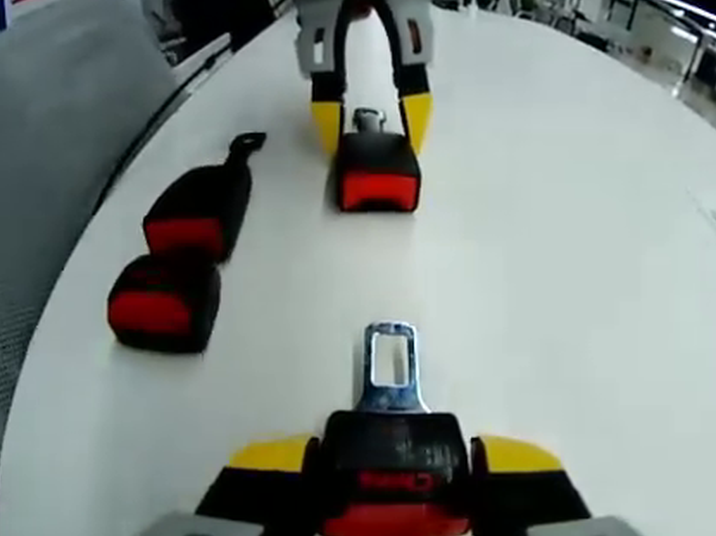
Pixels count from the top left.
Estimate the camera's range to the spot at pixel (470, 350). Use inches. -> 6.4 inches.
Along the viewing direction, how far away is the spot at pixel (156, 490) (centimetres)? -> 11.3 centimetres.
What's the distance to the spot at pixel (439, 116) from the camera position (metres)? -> 0.341 metres.
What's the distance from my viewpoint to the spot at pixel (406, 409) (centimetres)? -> 13.2 centimetres.
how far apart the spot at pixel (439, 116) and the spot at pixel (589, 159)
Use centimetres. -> 16.3 centimetres.
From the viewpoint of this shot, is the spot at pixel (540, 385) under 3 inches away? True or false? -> False.
